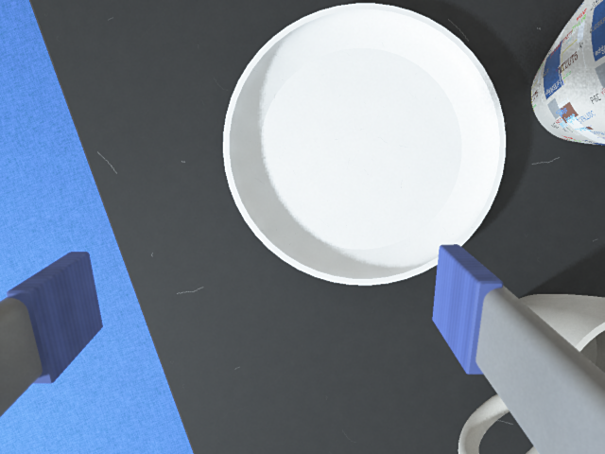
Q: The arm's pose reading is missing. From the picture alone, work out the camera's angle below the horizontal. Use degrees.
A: 88°
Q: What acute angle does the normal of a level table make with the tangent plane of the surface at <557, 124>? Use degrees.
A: 16°
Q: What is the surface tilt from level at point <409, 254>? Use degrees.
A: 26°
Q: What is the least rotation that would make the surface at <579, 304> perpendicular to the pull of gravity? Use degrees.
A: 86°
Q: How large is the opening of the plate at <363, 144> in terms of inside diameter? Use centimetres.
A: 15 centimetres
